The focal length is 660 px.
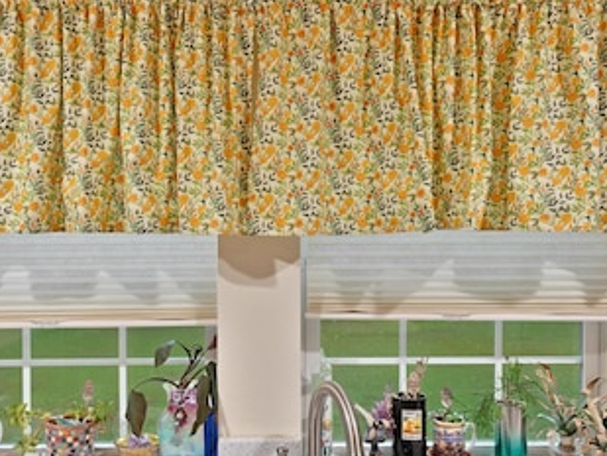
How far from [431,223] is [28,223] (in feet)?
3.03

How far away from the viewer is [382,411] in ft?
5.59

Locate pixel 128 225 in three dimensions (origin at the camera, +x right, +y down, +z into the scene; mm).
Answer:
(-405, -5, 1508)

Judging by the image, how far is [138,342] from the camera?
5.80ft

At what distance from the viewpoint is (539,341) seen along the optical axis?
1.84 m

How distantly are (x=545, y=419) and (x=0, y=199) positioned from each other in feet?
4.99

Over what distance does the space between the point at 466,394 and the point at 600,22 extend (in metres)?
0.97

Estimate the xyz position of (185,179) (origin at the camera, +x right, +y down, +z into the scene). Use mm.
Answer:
(-273, -107, 1523)

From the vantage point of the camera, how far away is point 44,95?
153 centimetres

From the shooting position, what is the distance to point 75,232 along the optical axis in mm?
1530

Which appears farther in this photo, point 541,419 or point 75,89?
point 541,419

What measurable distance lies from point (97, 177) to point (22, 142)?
0.19 m

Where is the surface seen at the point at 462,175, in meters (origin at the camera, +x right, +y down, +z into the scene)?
(0.36, -0.11, 1.58)

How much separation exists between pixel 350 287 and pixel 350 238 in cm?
12

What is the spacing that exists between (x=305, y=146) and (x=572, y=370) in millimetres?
974

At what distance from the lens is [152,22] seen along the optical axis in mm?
1573

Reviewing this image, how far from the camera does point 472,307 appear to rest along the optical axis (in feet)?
5.59

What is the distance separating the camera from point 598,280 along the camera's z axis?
1.74m

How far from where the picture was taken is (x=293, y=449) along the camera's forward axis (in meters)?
1.53
